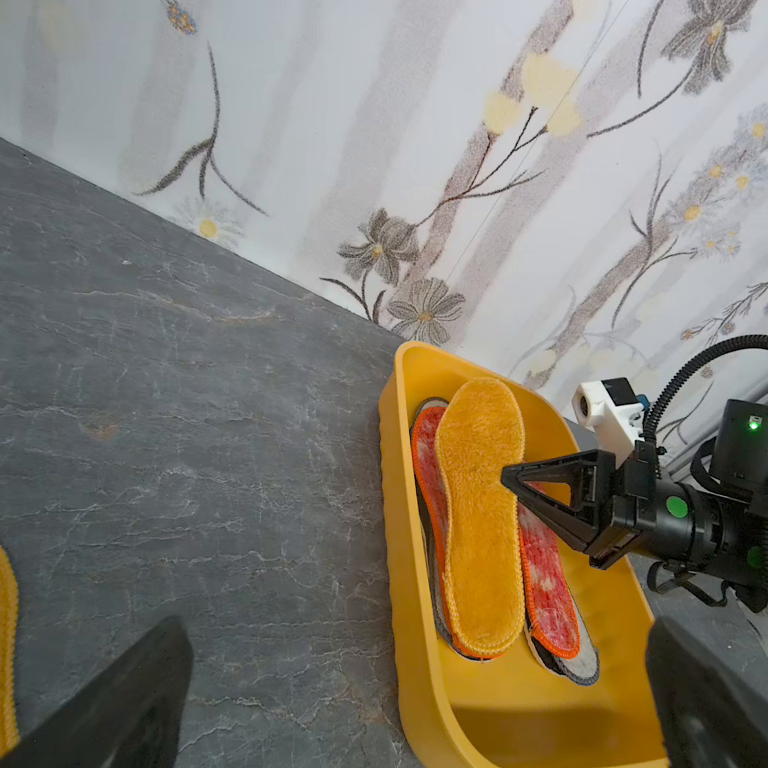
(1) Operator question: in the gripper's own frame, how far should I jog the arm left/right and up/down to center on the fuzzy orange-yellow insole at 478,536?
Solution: Right by 4.4 cm, down by 16.7 cm.
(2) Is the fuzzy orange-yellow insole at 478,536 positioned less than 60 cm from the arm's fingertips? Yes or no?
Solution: Yes.
